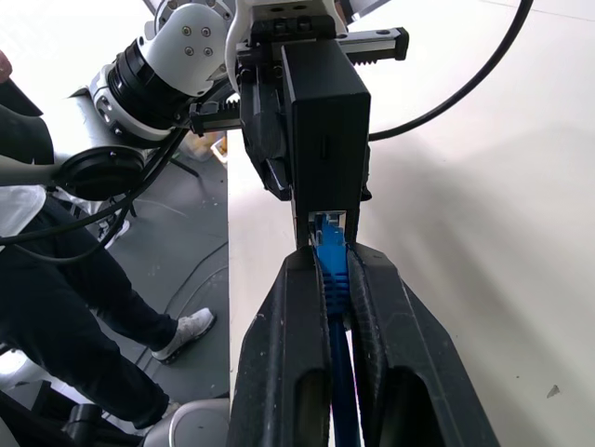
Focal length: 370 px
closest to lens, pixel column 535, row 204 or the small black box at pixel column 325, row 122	small black box at pixel column 325, row 122
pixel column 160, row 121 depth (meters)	0.266
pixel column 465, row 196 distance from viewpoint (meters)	0.264
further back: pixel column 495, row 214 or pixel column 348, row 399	pixel column 495, row 214
